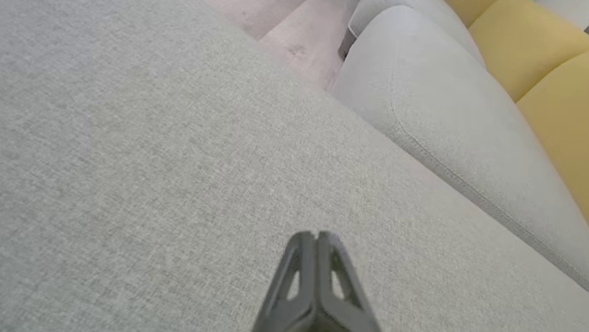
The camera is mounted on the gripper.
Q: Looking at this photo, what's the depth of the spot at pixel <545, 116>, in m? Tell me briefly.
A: It's 1.338 m away.
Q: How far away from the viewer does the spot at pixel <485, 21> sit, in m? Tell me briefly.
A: Around 2.411 m.
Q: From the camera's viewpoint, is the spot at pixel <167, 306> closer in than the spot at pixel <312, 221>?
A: yes
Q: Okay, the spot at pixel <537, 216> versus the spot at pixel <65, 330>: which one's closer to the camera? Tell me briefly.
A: That's the spot at pixel <65, 330>.
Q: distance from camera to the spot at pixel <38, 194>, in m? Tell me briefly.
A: Roughly 0.151 m.
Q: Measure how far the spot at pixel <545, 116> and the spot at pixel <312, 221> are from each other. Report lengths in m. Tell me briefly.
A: Roughly 1.384 m.
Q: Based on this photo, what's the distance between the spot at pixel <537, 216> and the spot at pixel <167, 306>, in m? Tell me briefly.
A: About 0.650 m apart.
